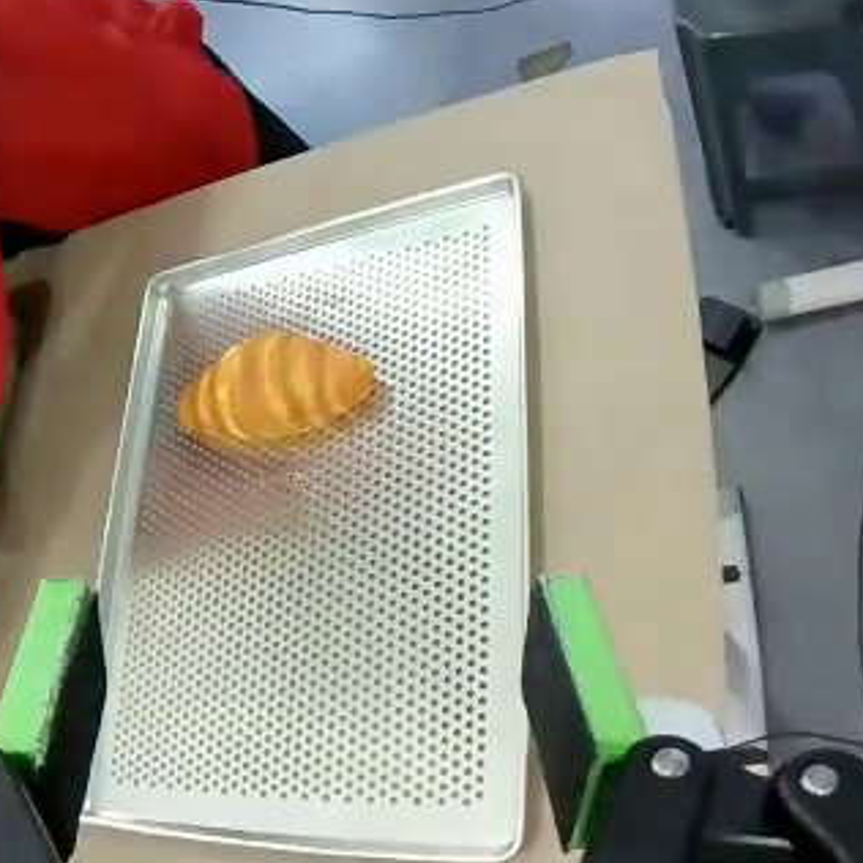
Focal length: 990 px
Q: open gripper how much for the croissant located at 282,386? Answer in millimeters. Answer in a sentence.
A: The real-world width of the croissant located at 282,386 is close to 67 mm.
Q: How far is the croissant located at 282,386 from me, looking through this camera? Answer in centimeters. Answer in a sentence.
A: The estimated depth of the croissant located at 282,386 from the camera is 60.1 cm.
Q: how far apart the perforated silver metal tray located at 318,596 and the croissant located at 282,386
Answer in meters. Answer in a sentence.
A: A straight line from the perforated silver metal tray located at 318,596 to the croissant located at 282,386 would be 0.129 m long.
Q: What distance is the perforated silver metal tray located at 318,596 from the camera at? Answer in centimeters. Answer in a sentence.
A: The camera sees the perforated silver metal tray located at 318,596 at a depth of 56.7 cm.
